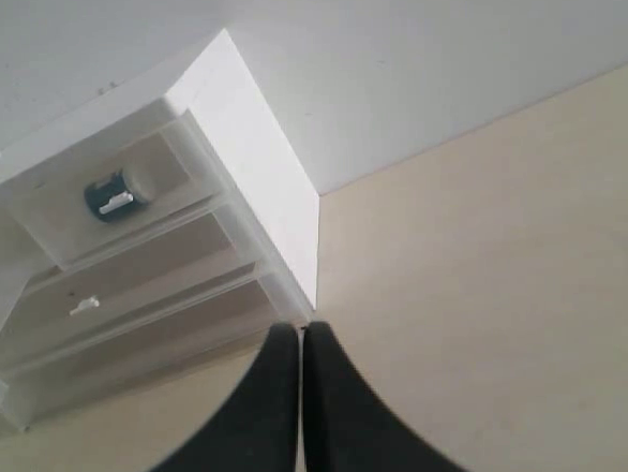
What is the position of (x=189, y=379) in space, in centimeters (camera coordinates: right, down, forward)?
(-12.0, 13.7, 51.0)

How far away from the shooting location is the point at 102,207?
1.422ft

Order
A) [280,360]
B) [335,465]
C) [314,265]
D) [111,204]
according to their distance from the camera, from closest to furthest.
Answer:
[335,465] < [280,360] < [111,204] < [314,265]

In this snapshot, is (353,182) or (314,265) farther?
(353,182)

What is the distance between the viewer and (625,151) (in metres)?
0.477

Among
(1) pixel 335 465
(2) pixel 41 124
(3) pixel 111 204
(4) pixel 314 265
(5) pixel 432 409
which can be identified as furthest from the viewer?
(2) pixel 41 124

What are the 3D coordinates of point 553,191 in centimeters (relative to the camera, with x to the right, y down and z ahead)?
(21.3, -4.0, 47.8)

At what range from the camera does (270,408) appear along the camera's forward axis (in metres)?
0.081

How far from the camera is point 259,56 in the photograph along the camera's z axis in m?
0.585

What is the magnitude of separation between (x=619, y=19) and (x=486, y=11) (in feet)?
0.460

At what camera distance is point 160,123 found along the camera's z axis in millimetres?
386

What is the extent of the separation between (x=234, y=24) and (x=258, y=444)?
563mm

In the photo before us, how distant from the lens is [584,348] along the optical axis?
0.337 m

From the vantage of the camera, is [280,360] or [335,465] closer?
[335,465]

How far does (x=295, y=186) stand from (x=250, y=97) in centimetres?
11.0

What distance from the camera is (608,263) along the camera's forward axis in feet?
1.259

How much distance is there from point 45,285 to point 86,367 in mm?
107

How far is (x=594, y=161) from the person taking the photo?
1.596ft

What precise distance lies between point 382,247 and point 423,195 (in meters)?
0.086

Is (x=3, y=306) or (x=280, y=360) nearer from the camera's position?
(x=280, y=360)

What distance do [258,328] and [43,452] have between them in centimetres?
24.9

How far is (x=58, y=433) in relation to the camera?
1.772 ft

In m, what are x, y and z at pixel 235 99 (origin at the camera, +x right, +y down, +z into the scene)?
(-0.077, -0.133, 0.509)
